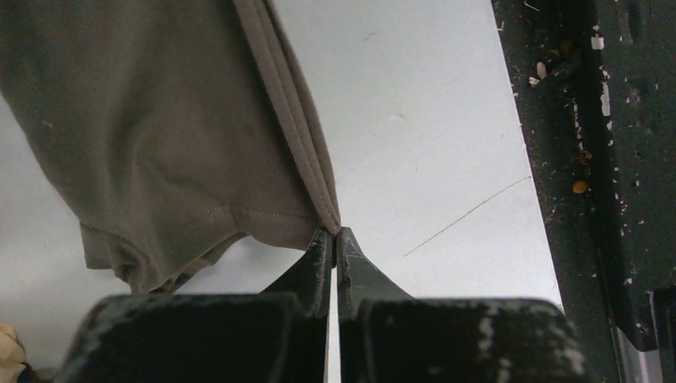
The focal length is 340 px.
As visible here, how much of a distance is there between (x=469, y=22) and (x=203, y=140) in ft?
0.448

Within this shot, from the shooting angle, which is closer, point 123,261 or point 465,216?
point 465,216

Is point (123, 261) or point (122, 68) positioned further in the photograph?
point (123, 261)

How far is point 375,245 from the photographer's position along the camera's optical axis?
7.52 inches

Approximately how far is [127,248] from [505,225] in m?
0.211

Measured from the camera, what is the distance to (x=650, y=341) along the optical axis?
191mm

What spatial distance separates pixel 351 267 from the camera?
97 millimetres

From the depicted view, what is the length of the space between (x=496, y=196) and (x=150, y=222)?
0.603 ft

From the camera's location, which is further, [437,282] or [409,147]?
[437,282]

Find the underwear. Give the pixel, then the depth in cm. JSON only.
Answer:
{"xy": [175, 144], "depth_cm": 17.6}

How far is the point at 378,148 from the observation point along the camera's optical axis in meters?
0.170

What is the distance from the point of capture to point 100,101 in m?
0.170

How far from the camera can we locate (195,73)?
0.164 metres

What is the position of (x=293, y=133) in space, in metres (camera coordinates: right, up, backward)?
(-0.022, 0.027, -0.159)

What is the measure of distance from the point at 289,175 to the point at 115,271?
0.131 metres

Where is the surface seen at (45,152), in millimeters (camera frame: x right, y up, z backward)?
(-159, 21, -183)

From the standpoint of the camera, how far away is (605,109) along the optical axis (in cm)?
14.9

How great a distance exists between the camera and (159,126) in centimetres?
17.3
